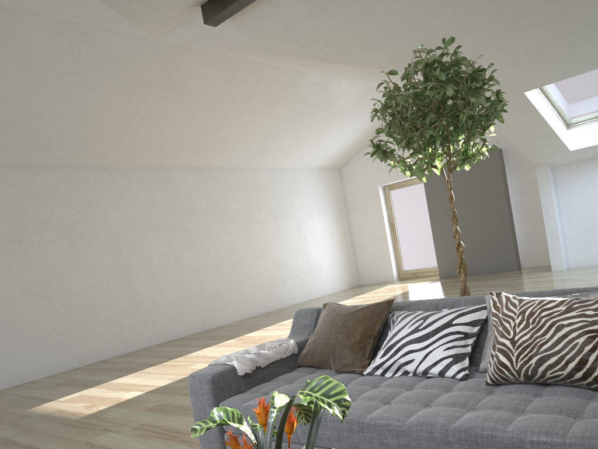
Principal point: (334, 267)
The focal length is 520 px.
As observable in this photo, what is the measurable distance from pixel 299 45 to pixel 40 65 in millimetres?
2758

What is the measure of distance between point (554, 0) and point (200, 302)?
6.58 metres

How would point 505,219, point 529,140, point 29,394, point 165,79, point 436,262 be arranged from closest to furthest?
1. point 29,394
2. point 165,79
3. point 529,140
4. point 505,219
5. point 436,262

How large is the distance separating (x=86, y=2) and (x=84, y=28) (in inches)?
64.8

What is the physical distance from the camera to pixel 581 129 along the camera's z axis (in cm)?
763

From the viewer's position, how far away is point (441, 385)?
2.09 m

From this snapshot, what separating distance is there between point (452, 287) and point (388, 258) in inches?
120

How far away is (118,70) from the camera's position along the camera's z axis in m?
6.06

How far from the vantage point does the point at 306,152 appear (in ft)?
34.3

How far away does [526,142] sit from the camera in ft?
24.9

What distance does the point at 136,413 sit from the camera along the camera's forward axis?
13.5 ft

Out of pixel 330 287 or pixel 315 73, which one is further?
pixel 330 287

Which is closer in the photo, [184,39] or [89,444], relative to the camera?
[89,444]

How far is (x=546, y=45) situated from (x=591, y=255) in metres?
3.82

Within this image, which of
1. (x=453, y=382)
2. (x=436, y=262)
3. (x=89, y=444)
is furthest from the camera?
(x=436, y=262)

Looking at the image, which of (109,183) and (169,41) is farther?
(109,183)

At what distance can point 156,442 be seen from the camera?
130 inches

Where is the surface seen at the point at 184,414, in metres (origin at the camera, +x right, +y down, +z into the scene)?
(-1.11, 1.09, 3.85)

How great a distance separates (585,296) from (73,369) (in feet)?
22.6

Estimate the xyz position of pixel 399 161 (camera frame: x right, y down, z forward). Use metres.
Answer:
(0.37, -0.60, 2.92)

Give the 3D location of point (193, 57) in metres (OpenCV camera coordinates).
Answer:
(-1.76, -2.60, 6.44)

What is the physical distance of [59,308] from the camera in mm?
7022

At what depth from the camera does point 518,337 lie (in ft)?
6.23
